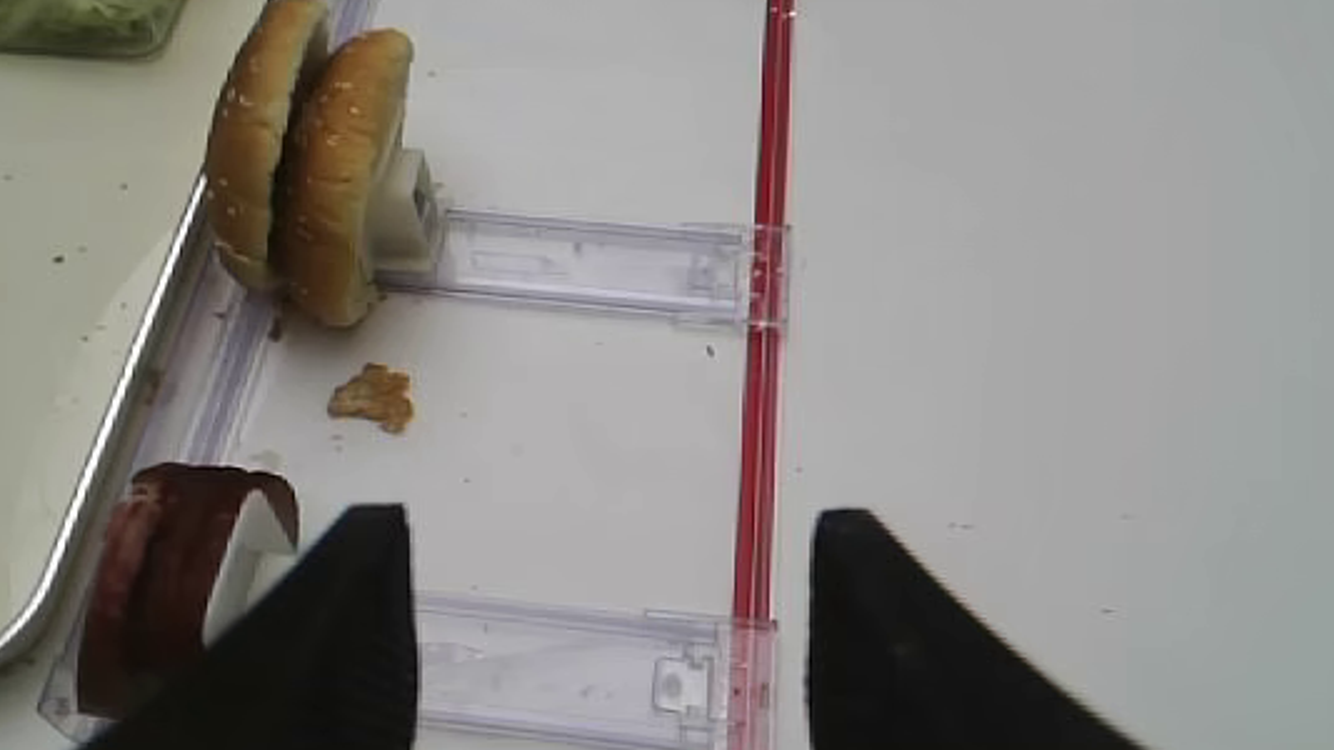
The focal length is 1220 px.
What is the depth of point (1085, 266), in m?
0.40
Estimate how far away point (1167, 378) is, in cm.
37.9
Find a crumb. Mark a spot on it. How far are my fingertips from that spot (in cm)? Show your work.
Where the fingertips would meet: pixel (612, 602), depth ~ 11.9 cm
Crumb: pixel (375, 396), depth ~ 37.4 cm
Ahead = object depth - fingertip depth = 37.4 - 11.9 = 25.5 cm
Right of the fingertips ~ -7.3 cm
Down from the fingertips ~ 0.7 cm
Distance = sqrt(ahead**2 + right**2 + down**2) = sqrt(25.5**2 + (-7.3)**2 + 0.7**2) = 26.5 cm
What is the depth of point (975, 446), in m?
0.37
